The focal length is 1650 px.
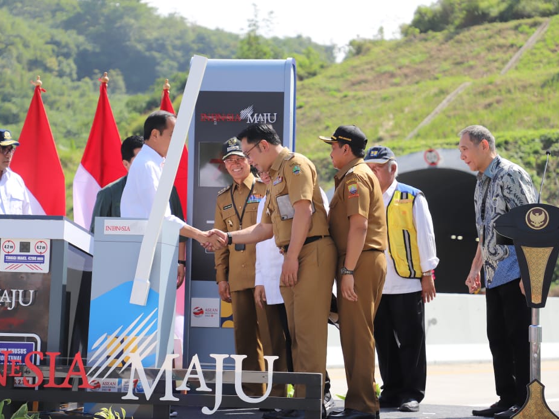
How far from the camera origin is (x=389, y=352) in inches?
531

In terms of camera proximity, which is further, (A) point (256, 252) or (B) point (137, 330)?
(A) point (256, 252)

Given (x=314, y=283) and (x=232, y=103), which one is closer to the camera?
(x=314, y=283)

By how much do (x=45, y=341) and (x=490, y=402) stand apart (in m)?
8.14

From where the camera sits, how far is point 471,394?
18.6m

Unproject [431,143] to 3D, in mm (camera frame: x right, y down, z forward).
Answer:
(6234, -2695, 67747)

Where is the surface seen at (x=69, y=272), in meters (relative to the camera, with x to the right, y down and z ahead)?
(-1.28, 0.39, 10.12)

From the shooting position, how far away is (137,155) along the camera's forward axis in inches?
495

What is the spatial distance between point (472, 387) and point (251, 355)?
7.75 meters

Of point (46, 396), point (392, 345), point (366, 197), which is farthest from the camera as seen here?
point (392, 345)

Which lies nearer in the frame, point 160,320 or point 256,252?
point 160,320

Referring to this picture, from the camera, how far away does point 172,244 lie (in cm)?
1032

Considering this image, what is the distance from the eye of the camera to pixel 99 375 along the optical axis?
9.23 m

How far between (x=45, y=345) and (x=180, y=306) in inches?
229

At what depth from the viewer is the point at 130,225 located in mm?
9860

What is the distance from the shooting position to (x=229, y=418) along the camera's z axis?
35.7ft

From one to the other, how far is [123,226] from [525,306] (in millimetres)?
3469

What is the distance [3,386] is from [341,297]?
266 centimetres

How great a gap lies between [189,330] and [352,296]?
14.1 feet

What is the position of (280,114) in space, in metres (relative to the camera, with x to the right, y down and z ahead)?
(0.01, -0.84, 14.55)

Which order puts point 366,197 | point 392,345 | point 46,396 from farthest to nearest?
point 392,345 → point 366,197 → point 46,396

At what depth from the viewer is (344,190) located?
11.0 m

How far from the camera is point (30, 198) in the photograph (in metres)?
18.7
